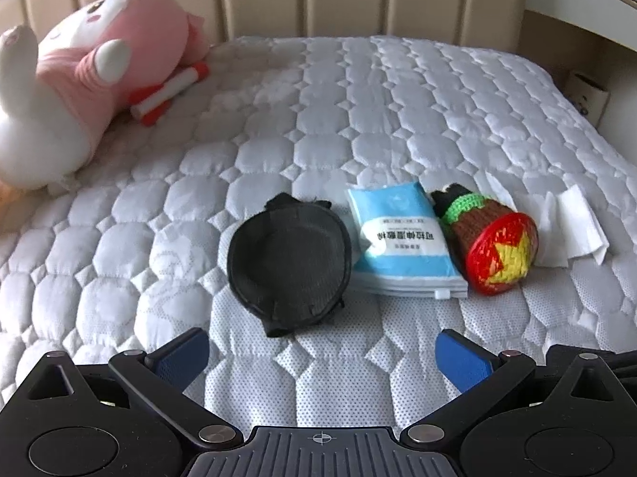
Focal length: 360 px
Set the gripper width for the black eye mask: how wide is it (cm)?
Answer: Approximately 10.9 cm
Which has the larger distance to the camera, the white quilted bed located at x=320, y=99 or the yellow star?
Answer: The white quilted bed
